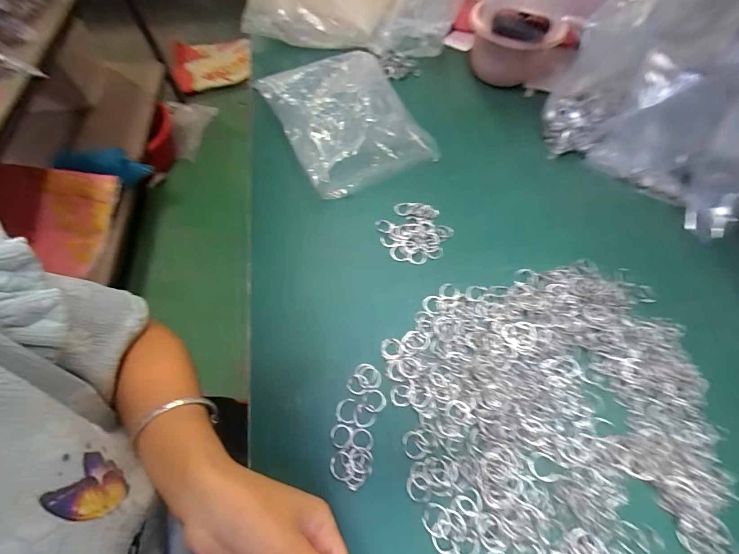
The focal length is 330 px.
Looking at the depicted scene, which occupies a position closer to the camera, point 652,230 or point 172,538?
point 172,538

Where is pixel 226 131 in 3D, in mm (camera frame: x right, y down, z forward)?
(-695, -711, 1589)

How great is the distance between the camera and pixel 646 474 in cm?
28.8

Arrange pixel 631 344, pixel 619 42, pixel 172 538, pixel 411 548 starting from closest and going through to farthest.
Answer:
pixel 411 548 → pixel 172 538 → pixel 631 344 → pixel 619 42

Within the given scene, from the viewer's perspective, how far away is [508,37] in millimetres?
468

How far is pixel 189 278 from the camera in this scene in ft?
3.774

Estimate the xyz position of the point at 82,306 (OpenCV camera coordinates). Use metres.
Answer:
(-0.233, 0.024, 0.265)

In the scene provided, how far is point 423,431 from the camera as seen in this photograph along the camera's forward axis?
1.005 feet

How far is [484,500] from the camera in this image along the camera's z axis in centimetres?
27.9

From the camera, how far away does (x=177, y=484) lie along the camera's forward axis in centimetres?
21.4

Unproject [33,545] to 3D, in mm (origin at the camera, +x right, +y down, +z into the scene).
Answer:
(-166, 133, 162)

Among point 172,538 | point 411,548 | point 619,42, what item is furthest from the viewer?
point 619,42

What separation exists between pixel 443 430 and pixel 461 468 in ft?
0.109

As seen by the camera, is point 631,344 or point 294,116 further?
point 294,116

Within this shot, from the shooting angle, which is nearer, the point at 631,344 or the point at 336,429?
the point at 336,429

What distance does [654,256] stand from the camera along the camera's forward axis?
42.0 cm

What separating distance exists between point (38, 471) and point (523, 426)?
1.142 ft

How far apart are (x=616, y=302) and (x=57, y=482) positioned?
495 mm

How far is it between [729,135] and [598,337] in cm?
28.1

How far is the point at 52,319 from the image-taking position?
21.2cm

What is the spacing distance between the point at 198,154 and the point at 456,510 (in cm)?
178.6

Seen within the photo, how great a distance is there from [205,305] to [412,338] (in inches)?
41.26

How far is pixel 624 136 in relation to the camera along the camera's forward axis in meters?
0.466
